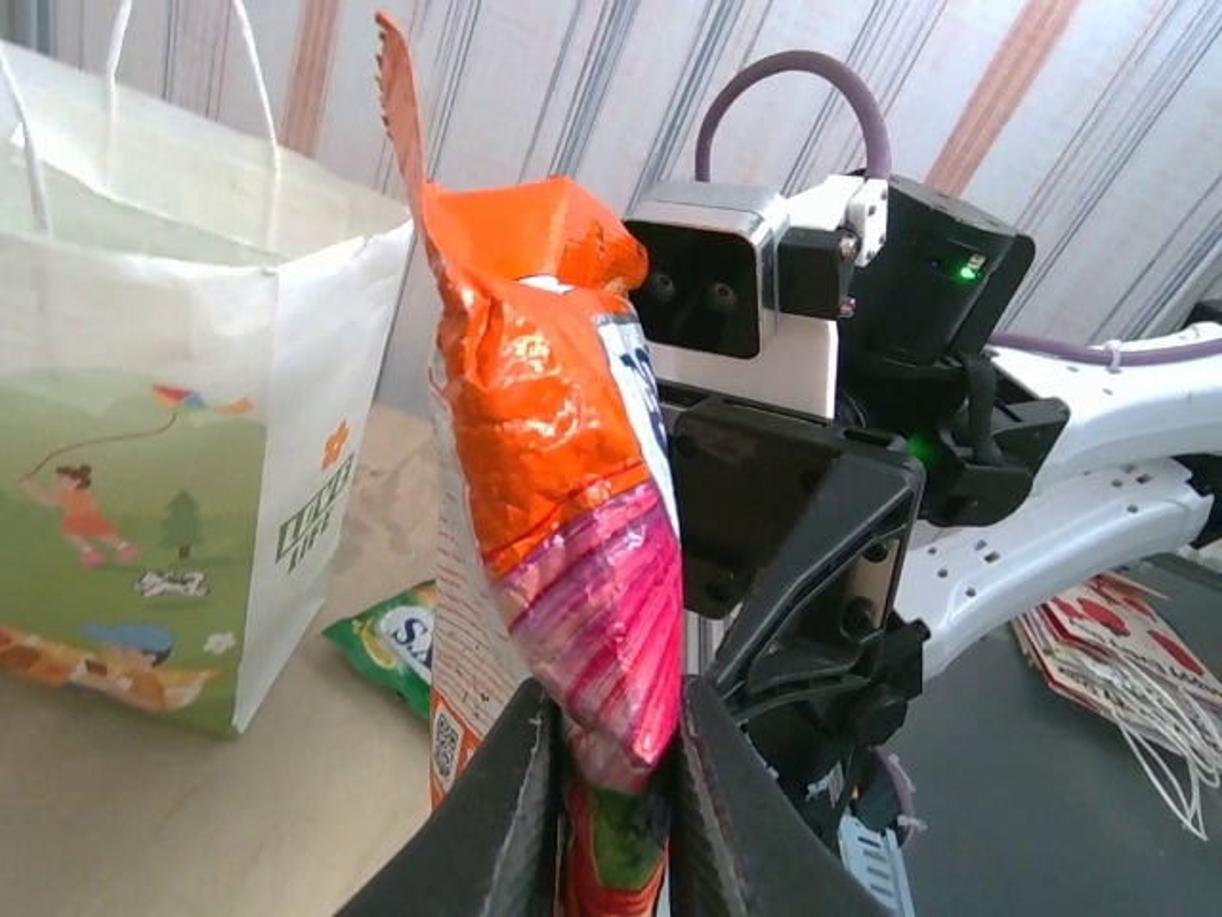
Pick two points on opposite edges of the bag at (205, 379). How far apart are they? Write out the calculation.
Physical size ≈ 29.4 cm
Edges: (205, 121), (205, 726)
Apparent size = 726 - 121 = 605 px
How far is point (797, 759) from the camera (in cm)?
46.8
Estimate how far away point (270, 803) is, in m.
0.366
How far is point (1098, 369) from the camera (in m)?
0.358
